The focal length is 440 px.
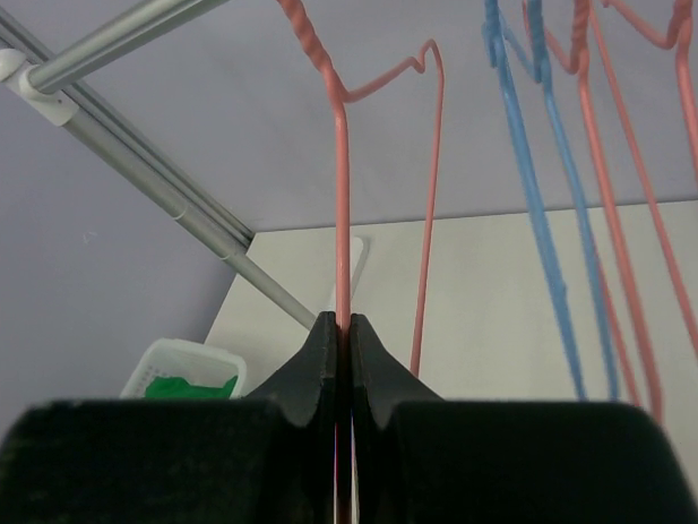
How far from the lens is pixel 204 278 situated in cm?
94.2

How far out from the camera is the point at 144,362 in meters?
0.771

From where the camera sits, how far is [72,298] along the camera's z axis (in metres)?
0.725

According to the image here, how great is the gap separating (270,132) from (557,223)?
1.464 feet

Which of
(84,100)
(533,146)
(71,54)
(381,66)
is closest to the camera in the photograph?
(71,54)

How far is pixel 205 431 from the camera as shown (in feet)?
0.107

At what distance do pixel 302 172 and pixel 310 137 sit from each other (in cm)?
9.6

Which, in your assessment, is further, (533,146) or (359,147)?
(359,147)

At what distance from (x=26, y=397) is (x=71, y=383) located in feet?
0.213

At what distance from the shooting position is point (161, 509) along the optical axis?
29 mm

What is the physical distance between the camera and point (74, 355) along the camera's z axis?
0.727 metres

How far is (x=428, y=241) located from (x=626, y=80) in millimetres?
344

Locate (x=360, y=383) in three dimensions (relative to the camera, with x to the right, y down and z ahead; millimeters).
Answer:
(2, 24, 88)

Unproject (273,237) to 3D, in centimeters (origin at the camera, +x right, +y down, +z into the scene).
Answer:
(-16.4, -5.4, 96.4)

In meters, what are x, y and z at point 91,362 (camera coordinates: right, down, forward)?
(-0.441, 0.172, 0.749)

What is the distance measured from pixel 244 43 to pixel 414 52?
213 millimetres

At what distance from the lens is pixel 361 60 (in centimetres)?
51.9

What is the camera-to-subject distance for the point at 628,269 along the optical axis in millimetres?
534

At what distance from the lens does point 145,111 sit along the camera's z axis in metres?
0.733

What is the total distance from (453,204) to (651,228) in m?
0.270

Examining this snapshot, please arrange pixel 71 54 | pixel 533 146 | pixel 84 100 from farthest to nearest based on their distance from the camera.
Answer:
1. pixel 84 100
2. pixel 533 146
3. pixel 71 54

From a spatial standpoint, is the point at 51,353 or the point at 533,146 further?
the point at 51,353

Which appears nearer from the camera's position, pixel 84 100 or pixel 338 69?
pixel 338 69
